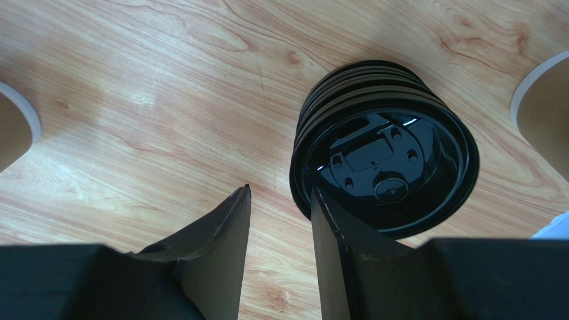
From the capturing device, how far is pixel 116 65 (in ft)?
0.67

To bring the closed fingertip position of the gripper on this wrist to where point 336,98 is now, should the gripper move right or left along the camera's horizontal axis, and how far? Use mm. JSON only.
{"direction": "right", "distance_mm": 28}

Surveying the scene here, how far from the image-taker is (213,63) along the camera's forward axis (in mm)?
197

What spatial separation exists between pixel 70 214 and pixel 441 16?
14.23 inches

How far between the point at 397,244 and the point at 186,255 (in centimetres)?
5.3

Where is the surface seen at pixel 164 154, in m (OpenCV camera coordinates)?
(-0.098, -0.004, 0.240)

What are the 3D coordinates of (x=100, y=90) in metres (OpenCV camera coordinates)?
(-0.136, -0.052, 0.214)

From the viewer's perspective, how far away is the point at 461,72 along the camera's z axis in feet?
0.62

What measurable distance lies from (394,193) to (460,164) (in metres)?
0.04

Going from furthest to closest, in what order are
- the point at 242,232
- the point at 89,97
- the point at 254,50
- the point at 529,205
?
the point at 529,205
the point at 89,97
the point at 254,50
the point at 242,232

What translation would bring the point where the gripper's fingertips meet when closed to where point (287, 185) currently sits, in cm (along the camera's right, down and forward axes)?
(0.7, 0.6, 9.8)

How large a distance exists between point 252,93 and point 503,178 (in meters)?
0.21

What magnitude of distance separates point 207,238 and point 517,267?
0.07 metres

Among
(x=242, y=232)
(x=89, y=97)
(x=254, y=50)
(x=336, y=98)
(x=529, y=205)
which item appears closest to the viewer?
(x=242, y=232)

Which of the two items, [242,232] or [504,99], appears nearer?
[242,232]

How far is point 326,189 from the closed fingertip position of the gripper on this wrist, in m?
0.03

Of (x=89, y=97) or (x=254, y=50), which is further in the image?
(x=89, y=97)

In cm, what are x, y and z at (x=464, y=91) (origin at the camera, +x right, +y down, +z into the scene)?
(12.6, -4.6, 19.4)

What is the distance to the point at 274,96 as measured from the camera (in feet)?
0.68

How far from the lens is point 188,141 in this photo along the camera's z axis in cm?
23.2

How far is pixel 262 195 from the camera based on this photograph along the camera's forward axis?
0.26 metres

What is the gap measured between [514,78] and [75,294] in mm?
245

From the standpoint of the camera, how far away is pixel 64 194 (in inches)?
10.76

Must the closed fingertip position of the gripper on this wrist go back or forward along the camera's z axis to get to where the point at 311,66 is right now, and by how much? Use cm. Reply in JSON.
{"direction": "forward", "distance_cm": 4.4}

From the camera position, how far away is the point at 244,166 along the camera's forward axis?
24.1 centimetres

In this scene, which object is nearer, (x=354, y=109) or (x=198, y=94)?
(x=354, y=109)

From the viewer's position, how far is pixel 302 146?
14.1 centimetres
